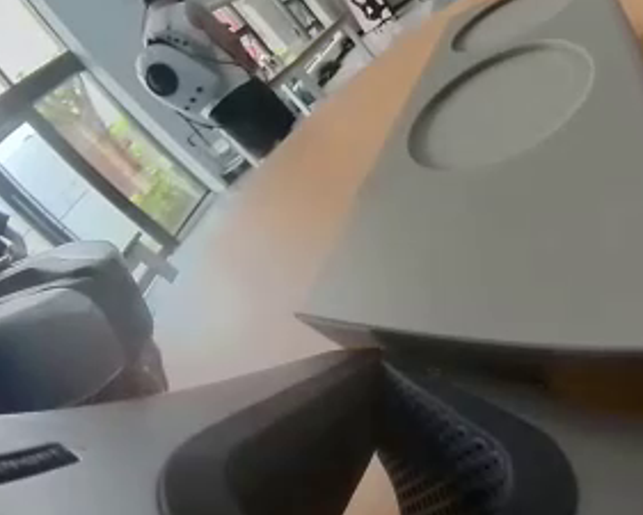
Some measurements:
The box at pixel x=534, y=197 has a depth from the camera of 8.2 cm.
Taking the spot at x=543, y=184 as the reference, the spot at x=520, y=81 is farther away by 2.8 cm.
The estimated distance from the box at pixel x=534, y=197 to the spot at x=564, y=184 is 0.9 cm.
The spot at x=628, y=60 is at a depth of 8.0 cm.
